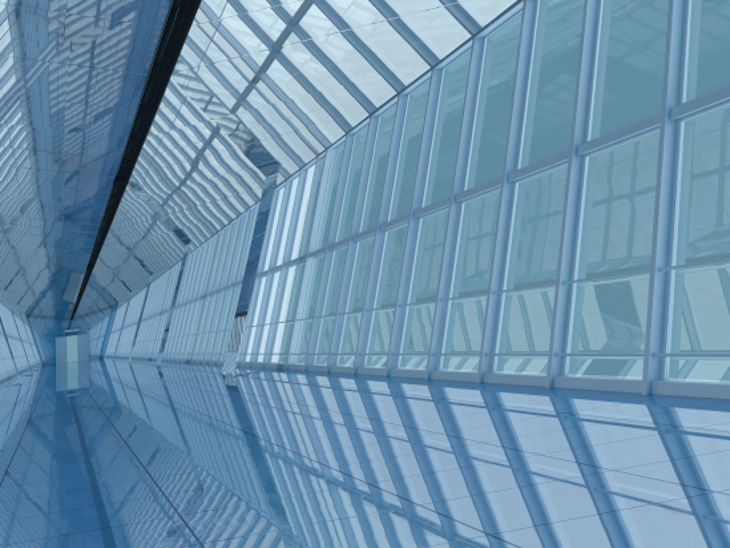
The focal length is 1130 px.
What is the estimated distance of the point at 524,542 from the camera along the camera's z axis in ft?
15.3

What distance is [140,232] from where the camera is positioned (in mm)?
32606

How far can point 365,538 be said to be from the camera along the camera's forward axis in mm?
5177

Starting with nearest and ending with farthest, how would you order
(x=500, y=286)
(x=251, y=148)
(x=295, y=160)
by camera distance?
(x=500, y=286) < (x=251, y=148) < (x=295, y=160)

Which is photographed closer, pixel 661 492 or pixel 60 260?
pixel 661 492

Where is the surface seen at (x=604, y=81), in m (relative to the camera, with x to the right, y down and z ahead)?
(8.01, -6.21, 37.47)

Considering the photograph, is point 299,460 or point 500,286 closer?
point 299,460

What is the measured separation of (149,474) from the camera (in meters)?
8.65

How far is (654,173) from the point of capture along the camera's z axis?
37133 mm

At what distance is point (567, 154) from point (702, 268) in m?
26.9

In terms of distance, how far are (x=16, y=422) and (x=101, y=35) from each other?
8.59 meters

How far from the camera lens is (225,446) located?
998 cm

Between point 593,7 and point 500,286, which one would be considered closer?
point 593,7

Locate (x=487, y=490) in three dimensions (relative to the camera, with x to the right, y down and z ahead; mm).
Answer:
(595, 983, 5989)

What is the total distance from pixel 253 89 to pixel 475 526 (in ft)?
34.3

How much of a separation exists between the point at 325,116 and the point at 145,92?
6.54m

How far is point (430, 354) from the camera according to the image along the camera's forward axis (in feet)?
50.9

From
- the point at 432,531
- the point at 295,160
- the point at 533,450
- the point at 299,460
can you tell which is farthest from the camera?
the point at 295,160

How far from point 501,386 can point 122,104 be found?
18.0 feet

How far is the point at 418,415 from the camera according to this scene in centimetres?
1048

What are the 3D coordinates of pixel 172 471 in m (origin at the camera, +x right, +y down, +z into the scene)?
(-1.33, 1.28, 8.63)

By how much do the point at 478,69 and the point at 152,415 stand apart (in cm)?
618

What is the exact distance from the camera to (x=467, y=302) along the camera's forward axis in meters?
31.3
